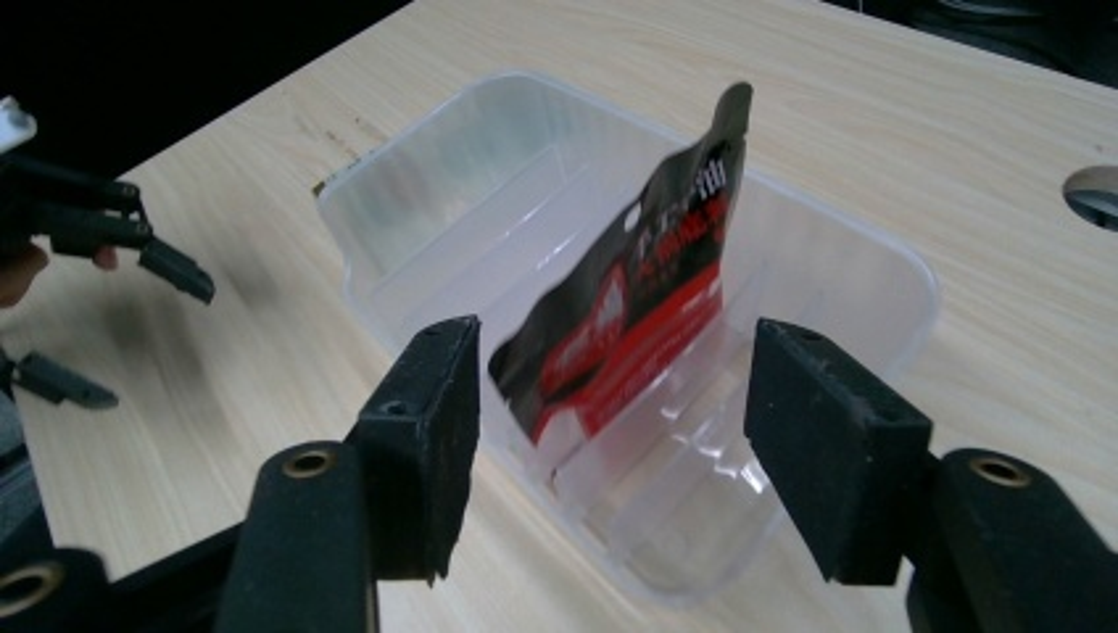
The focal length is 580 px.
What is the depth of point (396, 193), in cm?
29.1
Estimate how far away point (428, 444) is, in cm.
6.9
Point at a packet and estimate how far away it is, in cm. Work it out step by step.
Pixel: (626, 309)
Edges: (523, 425), (740, 180)
Size in the image = √((740 - 523)² + (425 - 180)²) = 327 px
Physical size ≈ 10.8 cm
Distance = focal length × physical size / size in the image = 580 × 10.8 / 327 = 19.2 cm
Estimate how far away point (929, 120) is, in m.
0.346
